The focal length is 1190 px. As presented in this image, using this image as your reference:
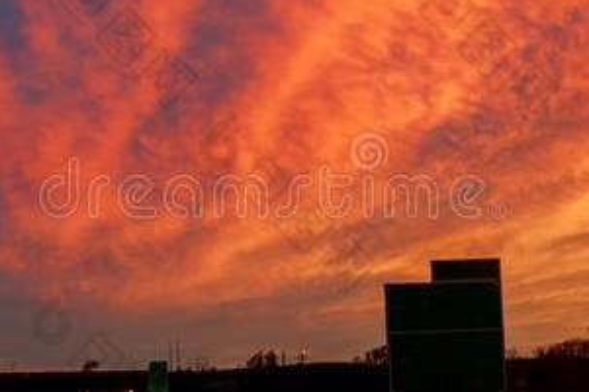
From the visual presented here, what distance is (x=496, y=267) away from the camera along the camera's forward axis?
31.1m

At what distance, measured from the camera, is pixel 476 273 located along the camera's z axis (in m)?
31.1

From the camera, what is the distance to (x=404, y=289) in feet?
99.1

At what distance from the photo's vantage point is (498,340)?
30.8 metres

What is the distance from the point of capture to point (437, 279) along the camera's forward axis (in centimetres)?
3089
